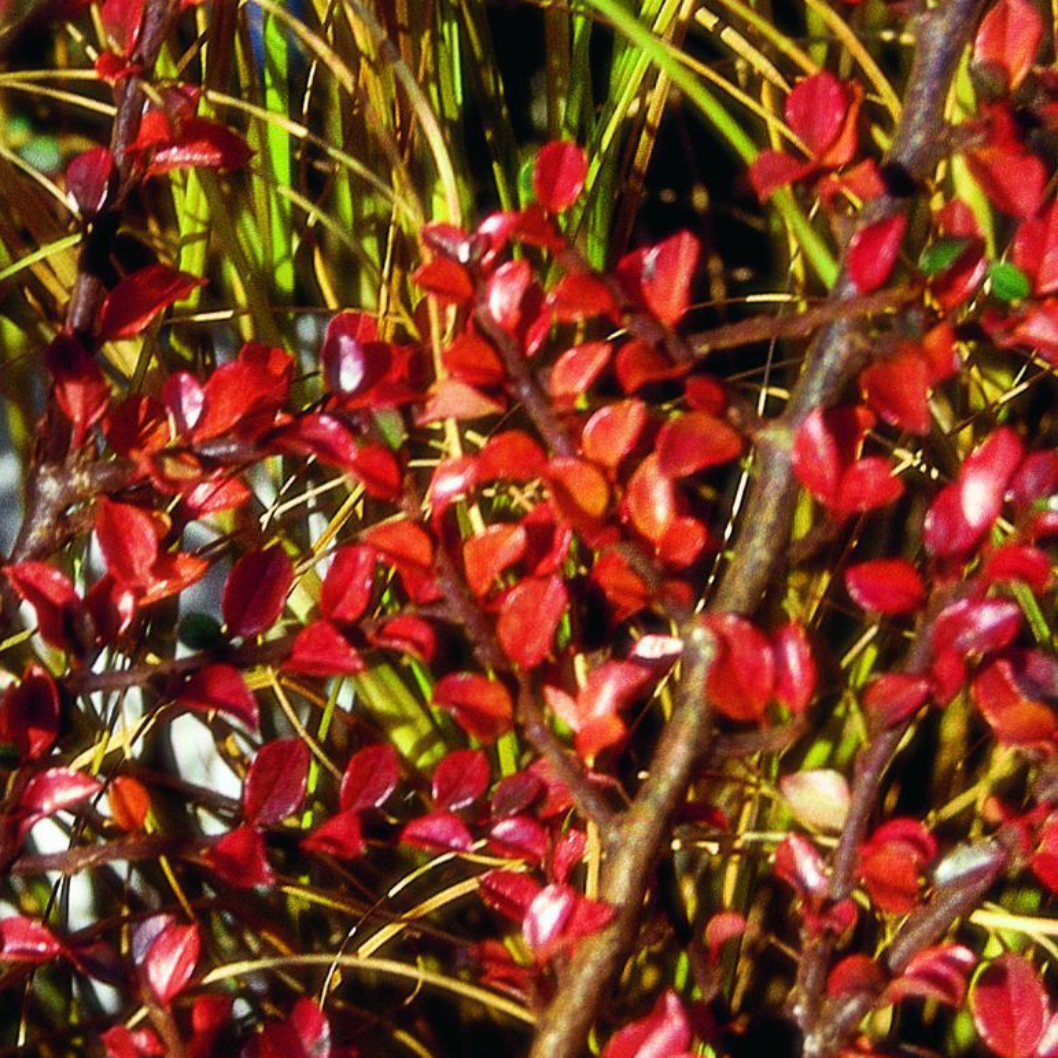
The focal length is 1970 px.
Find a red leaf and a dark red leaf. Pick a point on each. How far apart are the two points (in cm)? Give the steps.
Red leaf: pixel (973, 497), depth ≈ 19.5 cm
Dark red leaf: pixel (1010, 1009), depth ≈ 20.2 cm
Offset in the image plane ≈ 5.3 cm
Depth offset = 20.2 - 19.5 = 0.7 cm
Total distance = sqrt(offset in the image plane^2 + depth offset^2) = sqrt(5.3^2 + 0.7^2) = 5.3 cm
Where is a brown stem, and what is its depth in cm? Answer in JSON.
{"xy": [44, 463], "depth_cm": 20.7}
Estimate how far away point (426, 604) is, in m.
0.212
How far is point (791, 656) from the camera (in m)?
0.195
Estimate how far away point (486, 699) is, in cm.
20.5
